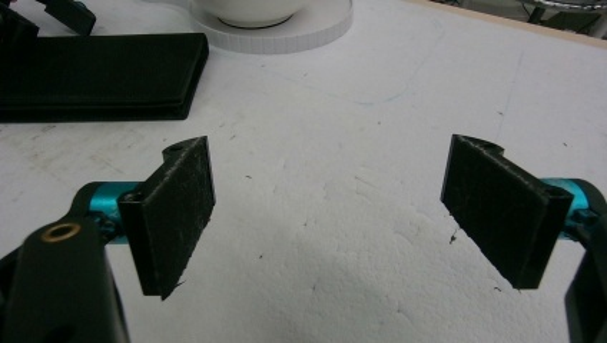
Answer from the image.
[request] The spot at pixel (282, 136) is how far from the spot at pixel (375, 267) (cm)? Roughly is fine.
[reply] 10cm
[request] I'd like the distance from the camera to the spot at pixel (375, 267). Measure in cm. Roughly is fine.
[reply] 15cm
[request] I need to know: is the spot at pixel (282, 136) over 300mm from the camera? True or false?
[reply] false
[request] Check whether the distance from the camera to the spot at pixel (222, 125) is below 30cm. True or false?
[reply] true
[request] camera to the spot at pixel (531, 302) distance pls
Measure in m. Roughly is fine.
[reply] 0.14m
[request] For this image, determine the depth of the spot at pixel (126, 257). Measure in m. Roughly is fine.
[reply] 0.15m
